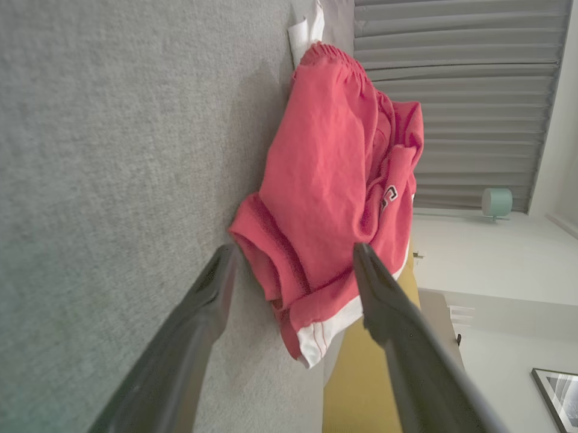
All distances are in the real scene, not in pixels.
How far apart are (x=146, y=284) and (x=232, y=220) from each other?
0.055 meters

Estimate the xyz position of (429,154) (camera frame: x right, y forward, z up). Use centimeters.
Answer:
(156.2, 326.9, 69.2)

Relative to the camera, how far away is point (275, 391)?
0.251m

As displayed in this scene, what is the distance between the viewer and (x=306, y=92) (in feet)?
0.477

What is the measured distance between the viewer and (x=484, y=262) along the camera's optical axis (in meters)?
2.206

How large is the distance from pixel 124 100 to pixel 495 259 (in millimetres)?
2734

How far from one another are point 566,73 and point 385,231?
388.3 cm

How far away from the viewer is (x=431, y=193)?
3464 millimetres

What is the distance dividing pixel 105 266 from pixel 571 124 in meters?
4.056

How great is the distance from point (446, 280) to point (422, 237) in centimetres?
75.8

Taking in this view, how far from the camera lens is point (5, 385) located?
7.8cm

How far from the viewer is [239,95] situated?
0.165 m

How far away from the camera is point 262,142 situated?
19.0 cm

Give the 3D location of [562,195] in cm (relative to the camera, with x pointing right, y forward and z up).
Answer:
(289.4, 299.1, 23.0)

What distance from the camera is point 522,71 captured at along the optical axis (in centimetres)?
284.7

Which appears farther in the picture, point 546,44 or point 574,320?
point 546,44

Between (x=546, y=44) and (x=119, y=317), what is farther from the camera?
(x=546, y=44)

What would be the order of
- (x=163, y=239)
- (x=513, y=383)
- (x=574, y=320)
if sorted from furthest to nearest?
(x=574, y=320) > (x=513, y=383) > (x=163, y=239)

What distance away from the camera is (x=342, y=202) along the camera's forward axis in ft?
0.492

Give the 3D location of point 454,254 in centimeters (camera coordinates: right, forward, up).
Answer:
(133.9, 234.1, -31.0)

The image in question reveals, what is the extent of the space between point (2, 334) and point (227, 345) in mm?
113

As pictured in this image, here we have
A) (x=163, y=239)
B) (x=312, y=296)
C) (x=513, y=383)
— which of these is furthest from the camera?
(x=513, y=383)

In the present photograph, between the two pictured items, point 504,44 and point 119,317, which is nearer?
point 119,317
